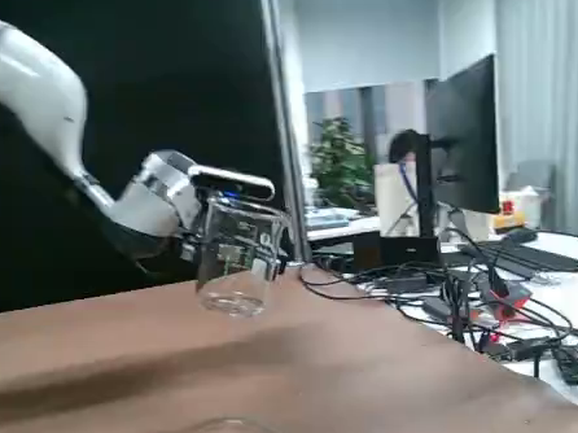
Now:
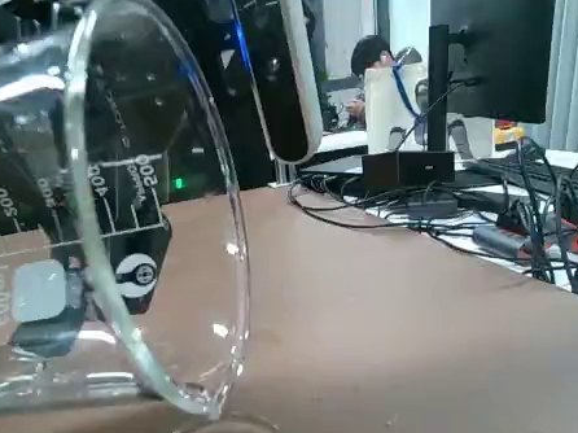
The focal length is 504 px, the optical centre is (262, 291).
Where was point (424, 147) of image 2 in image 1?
[419, 232]
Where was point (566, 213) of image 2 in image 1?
[495, 288]
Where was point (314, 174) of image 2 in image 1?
[322, 255]
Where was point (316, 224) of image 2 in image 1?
[309, 296]
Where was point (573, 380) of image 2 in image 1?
[428, 406]
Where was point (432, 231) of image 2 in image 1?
[397, 302]
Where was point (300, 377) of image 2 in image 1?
[242, 402]
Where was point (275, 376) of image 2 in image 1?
[226, 401]
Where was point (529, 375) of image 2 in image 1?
[400, 402]
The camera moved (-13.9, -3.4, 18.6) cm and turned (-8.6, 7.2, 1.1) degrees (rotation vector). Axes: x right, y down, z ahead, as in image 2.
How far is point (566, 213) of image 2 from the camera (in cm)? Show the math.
Same point in image 1: (495, 288)
Lens distortion: small
With the camera's turn undone = (495, 288) rotated by (8.6, -7.2, -1.1) degrees = (423, 210)
Disparity in x = 423 - 566 = -143 px
Pixels from centre = 423 - 262 = 161 px
Depth = (focal length · move right - pixels from centre · move ahead) / disparity = (504 · (-13.9) - 161 · 18.6) / (-143) = (-7005.6 - 2994.6) / (-143) = -10000.2 / (-143) = 69.9 cm
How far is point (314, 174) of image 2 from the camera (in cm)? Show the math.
Same point in image 1: (322, 255)
Lens distortion: small
With the camera's turn undone = (322, 255) rotated by (8.6, -7.2, -1.1) degrees = (257, 177)
Disparity in x = 257 - 314 = -57 px
Pixels from centre = 257 - 262 = -5 px
Depth = (focal length · move right - pixels from centre · move ahead) / disparity = (504 · (-13.9) - (-5) · 18.6) / (-57) = (-7005.6 - (-93)) / (-57) = -6912.6 / (-57) = 121.3 cm
